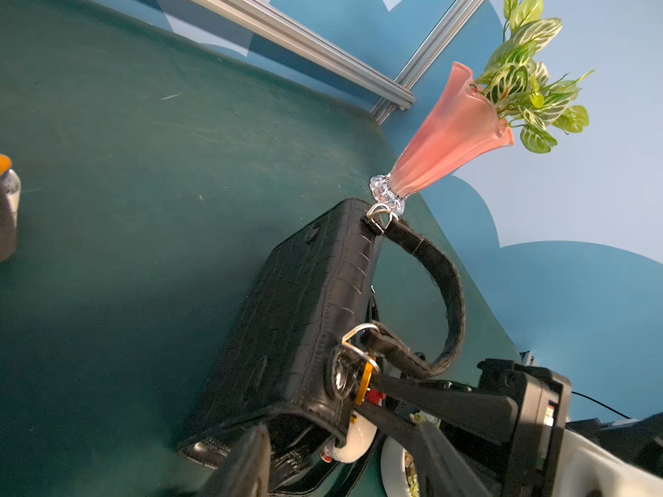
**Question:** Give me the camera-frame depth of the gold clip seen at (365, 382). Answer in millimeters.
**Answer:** Roughly 140 mm.

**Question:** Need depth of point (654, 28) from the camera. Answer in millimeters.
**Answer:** Roughly 438 mm.

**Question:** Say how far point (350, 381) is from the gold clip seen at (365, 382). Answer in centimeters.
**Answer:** Roughly 0.9 cm.

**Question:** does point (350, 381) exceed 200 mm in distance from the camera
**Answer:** Nope.

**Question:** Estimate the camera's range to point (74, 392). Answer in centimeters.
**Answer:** Roughly 17.3 cm.

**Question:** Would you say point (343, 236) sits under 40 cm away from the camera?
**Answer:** Yep.

